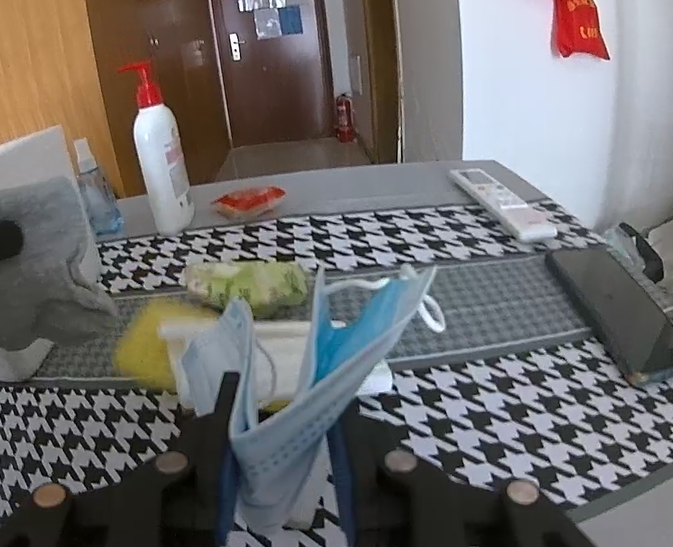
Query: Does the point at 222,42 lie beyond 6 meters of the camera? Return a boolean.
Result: False
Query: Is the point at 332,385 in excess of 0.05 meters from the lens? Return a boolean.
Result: True
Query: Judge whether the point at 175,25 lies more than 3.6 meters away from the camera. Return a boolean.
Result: False
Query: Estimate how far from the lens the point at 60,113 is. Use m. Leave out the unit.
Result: 1.21
